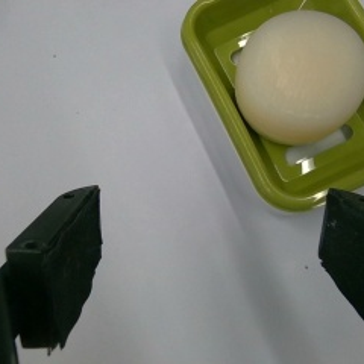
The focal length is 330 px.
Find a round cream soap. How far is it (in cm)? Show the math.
Location: (301, 78)
Edge pixels: (255, 131), (353, 29)
Size in pixels = √((353 − 255)² + (131 − 29)²) = 141 px
Physical size ≈ 6.7 cm
Distance from the camera = focal length × physical size ÷ size in pixels = 330 × 6.7 ÷ 141 = 15.7 cm
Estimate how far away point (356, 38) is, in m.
0.159
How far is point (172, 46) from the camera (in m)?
0.215
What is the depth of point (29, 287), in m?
0.066
